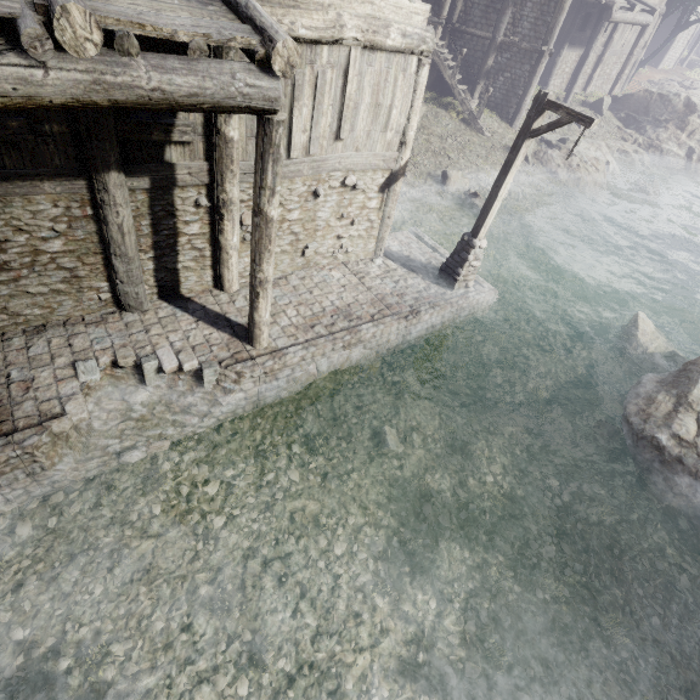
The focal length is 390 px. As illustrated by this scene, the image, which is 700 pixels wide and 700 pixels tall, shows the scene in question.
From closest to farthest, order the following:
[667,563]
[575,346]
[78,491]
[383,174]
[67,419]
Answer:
1. [67,419]
2. [78,491]
3. [667,563]
4. [383,174]
5. [575,346]

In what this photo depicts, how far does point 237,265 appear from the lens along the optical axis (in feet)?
29.4

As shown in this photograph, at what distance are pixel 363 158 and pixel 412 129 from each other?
1445 mm

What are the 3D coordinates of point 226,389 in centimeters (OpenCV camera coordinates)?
(-251, 79, 783)

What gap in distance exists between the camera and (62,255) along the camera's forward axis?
6.89m

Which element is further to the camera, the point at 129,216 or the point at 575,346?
the point at 575,346

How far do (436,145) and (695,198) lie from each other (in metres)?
17.2

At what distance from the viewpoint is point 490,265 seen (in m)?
14.2

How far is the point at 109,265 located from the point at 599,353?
1346 centimetres

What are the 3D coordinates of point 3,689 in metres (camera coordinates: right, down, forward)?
(-4.55, 4.44, 5.08)

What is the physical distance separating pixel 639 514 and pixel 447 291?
22.6ft

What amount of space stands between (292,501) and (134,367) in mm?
4034

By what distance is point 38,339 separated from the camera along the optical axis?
23.6 ft

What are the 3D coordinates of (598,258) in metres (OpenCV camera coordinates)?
(10.24, -3.82, 16.32)

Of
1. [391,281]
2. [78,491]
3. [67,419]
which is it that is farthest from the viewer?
[391,281]

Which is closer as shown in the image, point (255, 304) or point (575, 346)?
point (255, 304)

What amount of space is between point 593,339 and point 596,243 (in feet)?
22.0

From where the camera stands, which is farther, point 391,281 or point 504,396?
point 391,281

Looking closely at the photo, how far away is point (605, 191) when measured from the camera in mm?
20353

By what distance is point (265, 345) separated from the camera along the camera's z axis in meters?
8.37

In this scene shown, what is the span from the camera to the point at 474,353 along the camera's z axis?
11204mm

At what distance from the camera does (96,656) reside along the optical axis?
5504 mm

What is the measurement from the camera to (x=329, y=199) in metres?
9.68
